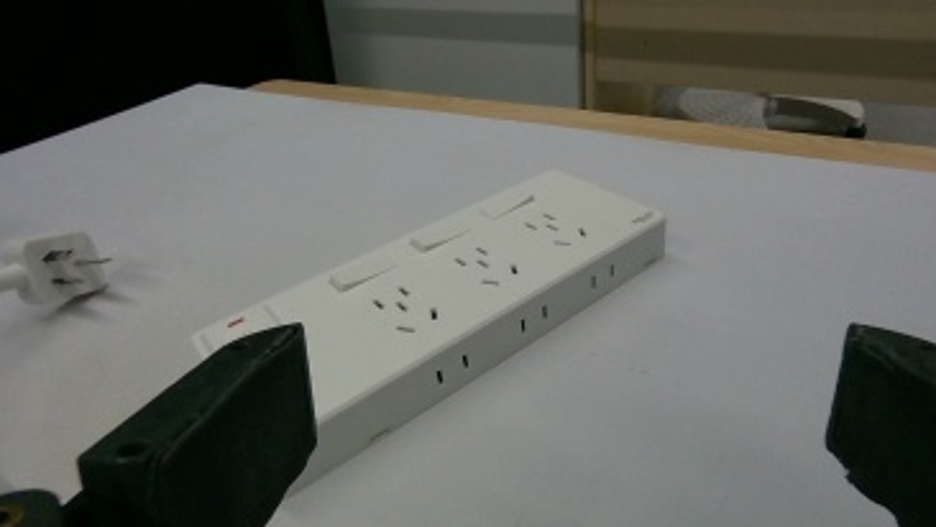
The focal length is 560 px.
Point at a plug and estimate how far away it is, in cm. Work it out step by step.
Pixel: (54, 272)
Edges: (39, 236), (46, 302)
Size in pixels = √((46 - 39)² + (302 - 236)²) = 66 px
Real size ≈ 3.4 cm
Depth = focal length × real size / size in pixels = 560 × 3.4 / 66 = 28.8 cm
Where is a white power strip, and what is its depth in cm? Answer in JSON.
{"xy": [425, 310], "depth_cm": 23.2}
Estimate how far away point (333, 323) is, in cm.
23.1
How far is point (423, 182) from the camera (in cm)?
38.7
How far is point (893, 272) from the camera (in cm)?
26.8
